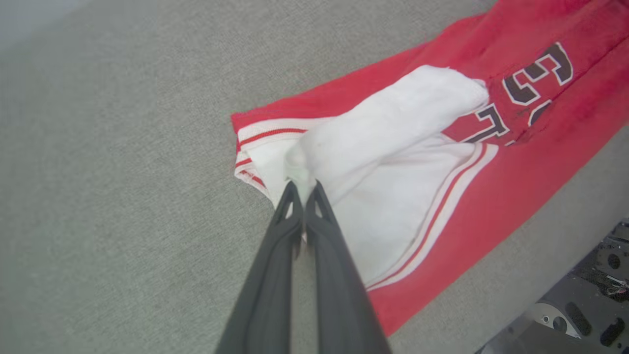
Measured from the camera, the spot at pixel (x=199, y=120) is 20.4 cm away.
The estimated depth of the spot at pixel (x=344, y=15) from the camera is 22.9 cm.
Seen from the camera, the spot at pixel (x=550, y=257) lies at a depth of 19.9 cm.
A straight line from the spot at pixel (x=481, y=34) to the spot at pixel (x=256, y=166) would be 23.2 cm long.
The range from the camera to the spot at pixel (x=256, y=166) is 18.7 cm.
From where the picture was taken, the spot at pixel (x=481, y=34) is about 21.3 cm away.
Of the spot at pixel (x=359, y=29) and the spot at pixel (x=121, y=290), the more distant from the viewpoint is the spot at pixel (x=359, y=29).
